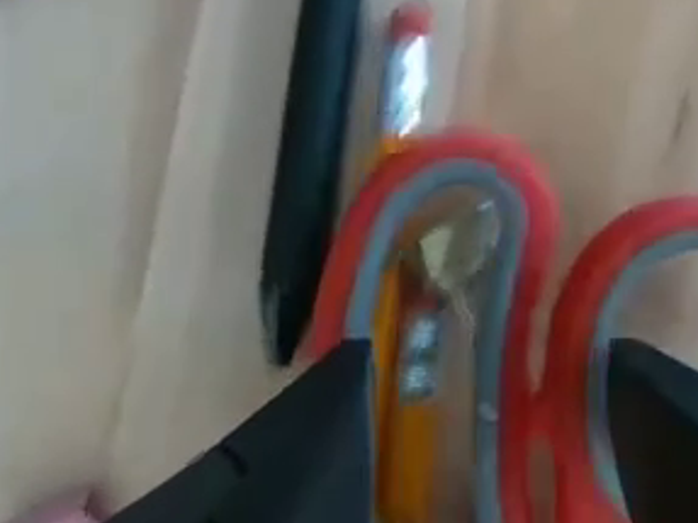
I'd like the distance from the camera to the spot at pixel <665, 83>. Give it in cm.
12.8 cm
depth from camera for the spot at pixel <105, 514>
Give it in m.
0.133 m
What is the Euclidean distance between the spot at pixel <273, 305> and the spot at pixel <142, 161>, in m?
0.033 m
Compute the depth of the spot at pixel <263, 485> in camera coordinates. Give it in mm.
67 mm
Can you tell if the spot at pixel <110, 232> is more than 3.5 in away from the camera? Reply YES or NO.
YES
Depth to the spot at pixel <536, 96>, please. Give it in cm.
13.0 cm
